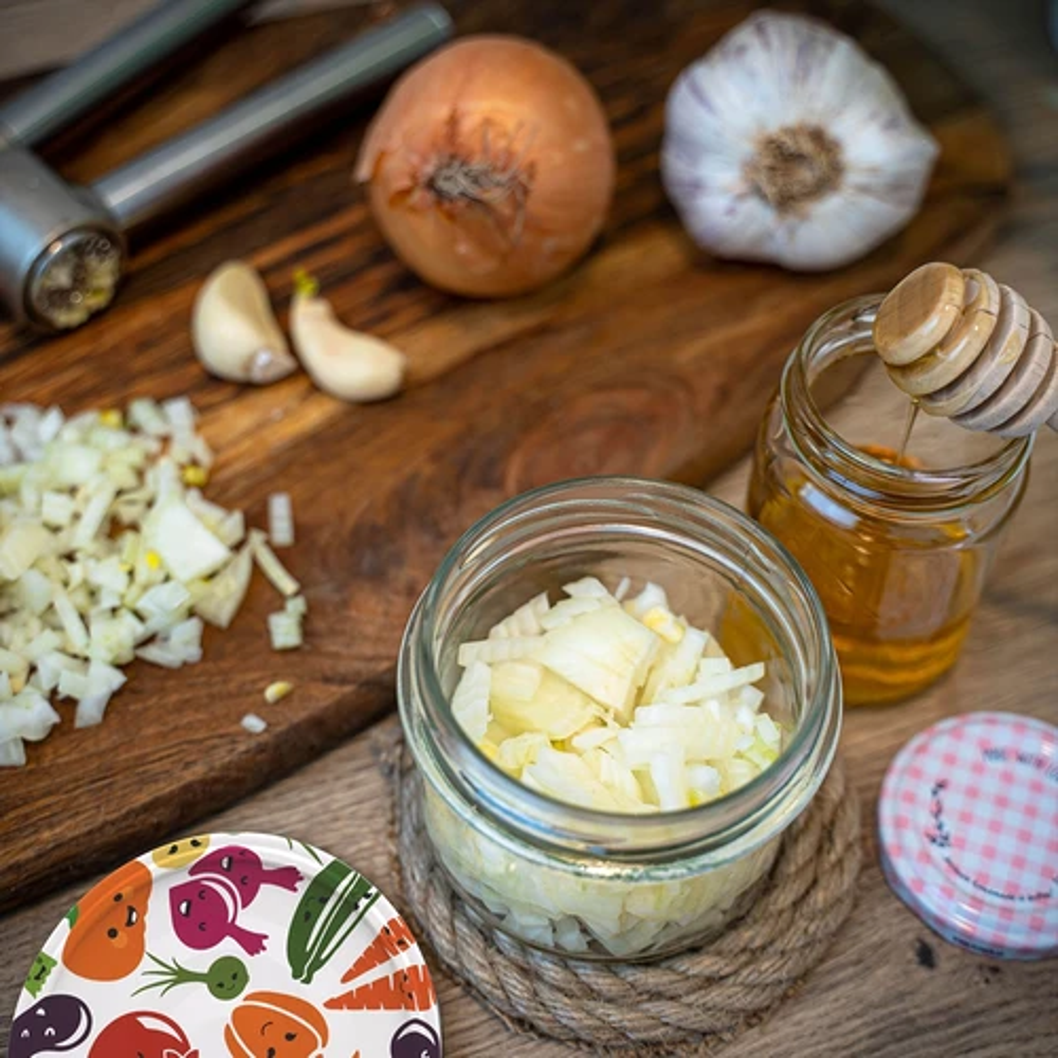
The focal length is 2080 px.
[request] Tell me which of the whole onion at [489, 166] and the honey jar at [883, 508] sits nearer to the lens.
[reply] the honey jar
[request] the jar rim at [593, 819], width
[reply] around 8.9 cm
[request] Is the honey jar at [883, 508] more than 10 cm in width? Reply YES or NO.
[reply] NO
[request] Is the whole onion at [489, 166]'s width under 3 cm? Reply YES or NO.
[reply] NO
[request] How wide must the gripper open to fit around the glass jar at [593, 847]?
[reply] around 9.3 cm
[request] The whole onion at [489, 166] to the glass jar at [593, 847], how far?
[reply] around 20.7 cm
[request] How much does the honey jar at [883, 508] measure along its longest side?
[reply] around 8.8 cm
[request] Distance between the jar rim at [593, 819] and the honey jar at [883, 508] please
[reply] around 10.7 cm
